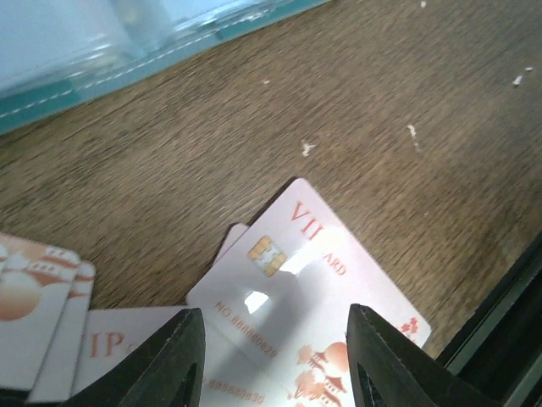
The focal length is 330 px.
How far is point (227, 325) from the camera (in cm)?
10.4
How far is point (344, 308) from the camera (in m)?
0.120
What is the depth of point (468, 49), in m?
0.143
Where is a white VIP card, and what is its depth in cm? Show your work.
Pixel: (279, 292)
Opposite edges: (257, 364), (367, 253)
Size in pixels = √((367 − 257)² + (364 − 253)²) = 156 px
True size ≈ 5.5 cm
Distance from the camera = focal length × true size ÷ size in pixels = 330 × 5.5 ÷ 156 = 11.6 cm
